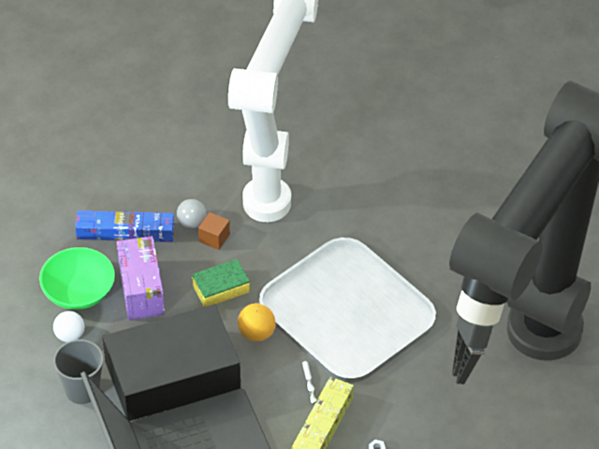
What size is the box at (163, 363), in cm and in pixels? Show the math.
True size ≈ 22.4 cm
Opposite edges: (112, 379), (231, 344)
Apparent size = √((231 − 112)² + (379 − 344)²) = 124 px
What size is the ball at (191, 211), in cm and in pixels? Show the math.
True size ≈ 5.4 cm
Opposite edges: (191, 199), (191, 227)
Apparent size = 227 − 199 = 28 px
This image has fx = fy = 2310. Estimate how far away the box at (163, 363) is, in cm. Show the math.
Depth = focal length × true size / apparent size = 2310 × 22.4 / 124 = 417.3 cm
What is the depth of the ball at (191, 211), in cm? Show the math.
Depth = focal length × true size / apparent size = 2310 × 5.4 / 28 = 445.5 cm
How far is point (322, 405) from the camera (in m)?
4.149
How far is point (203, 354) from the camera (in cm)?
416.9
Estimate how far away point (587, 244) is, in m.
4.434
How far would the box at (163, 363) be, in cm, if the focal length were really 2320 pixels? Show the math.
Depth = focal length × true size / apparent size = 2320 × 22.4 / 124 = 419.1 cm
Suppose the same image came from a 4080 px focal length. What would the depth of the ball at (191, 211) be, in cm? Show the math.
Depth = focal length × true size / apparent size = 4080 × 5.4 / 28 = 786.9 cm
